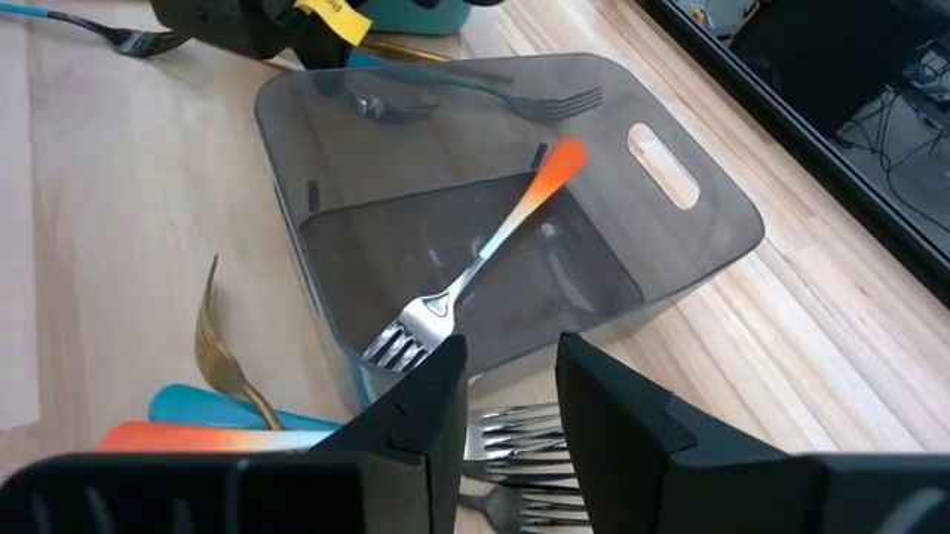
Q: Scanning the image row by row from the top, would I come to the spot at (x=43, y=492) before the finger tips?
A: No.
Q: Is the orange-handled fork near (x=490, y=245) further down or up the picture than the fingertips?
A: Up.
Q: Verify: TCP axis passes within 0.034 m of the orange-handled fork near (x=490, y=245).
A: Yes.
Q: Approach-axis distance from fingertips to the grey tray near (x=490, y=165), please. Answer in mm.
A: 220 mm.
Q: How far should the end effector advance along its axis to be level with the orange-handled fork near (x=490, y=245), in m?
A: 0.149 m.
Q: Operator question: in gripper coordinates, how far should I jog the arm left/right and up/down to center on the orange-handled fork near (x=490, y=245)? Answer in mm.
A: 1 mm left, 23 mm down.
